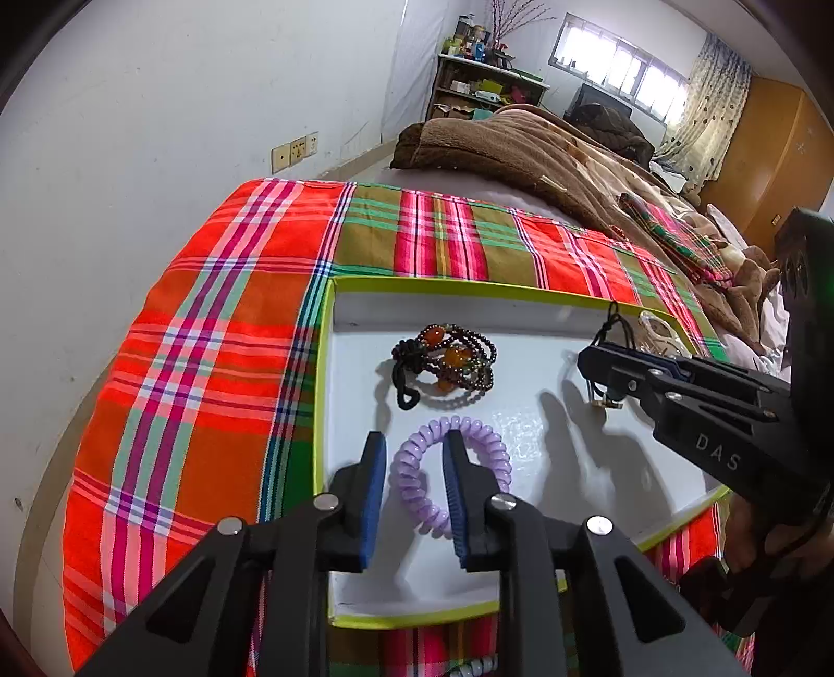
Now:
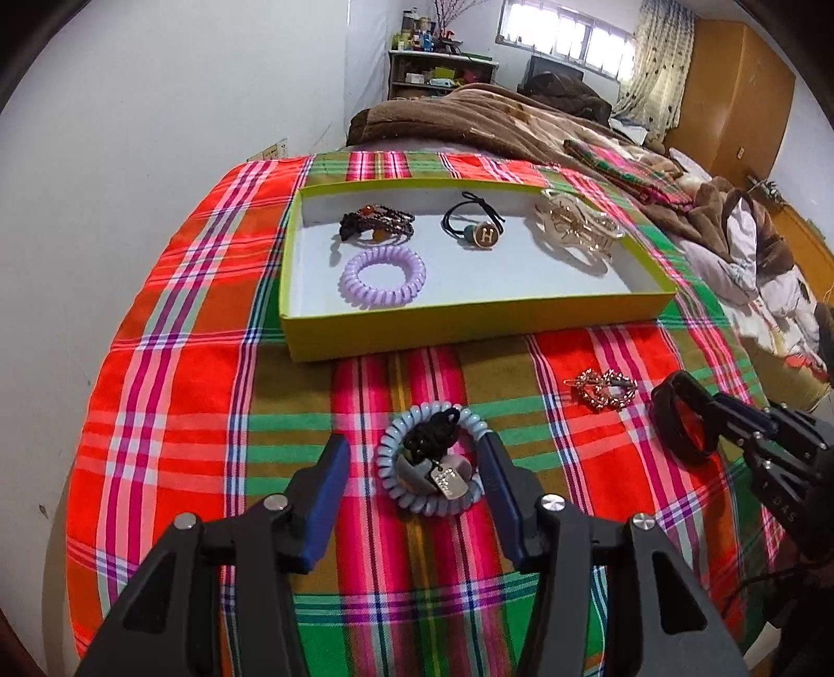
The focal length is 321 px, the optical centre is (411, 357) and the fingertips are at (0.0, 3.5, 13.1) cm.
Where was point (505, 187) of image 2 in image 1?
[605, 302]
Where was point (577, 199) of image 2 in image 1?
[674, 331]
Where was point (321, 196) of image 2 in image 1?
[363, 293]
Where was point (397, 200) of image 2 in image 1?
[472, 309]
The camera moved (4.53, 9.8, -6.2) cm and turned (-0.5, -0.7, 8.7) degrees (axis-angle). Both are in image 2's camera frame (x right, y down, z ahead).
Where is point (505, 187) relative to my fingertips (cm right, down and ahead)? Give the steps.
In image 1: (605, 302)
Lens distortion: too large to triangulate
Estimated depth ~ 25.4 cm
Right of the camera ~ 8.5 cm
Down from the camera ~ -15.6 cm
Offset = (right, down, depth) - fingertips = (8.5, -15.6, 25.4) - (0.0, 3.5, 13.1) = (8.5, -19.1, 12.3) cm
Between the fingers? no
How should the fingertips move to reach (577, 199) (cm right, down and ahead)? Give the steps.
In image 1: (674, 331)
Lens distortion: too large to triangulate
Estimated depth ~ 24.6 cm
Right of the camera ~ 15.6 cm
Down from the camera ~ -15.0 cm
Offset = (right, down, depth) - fingertips = (15.6, -15.0, 24.6) - (0.0, 3.5, 13.1) = (15.6, -18.5, 11.5) cm
Between the fingers? no
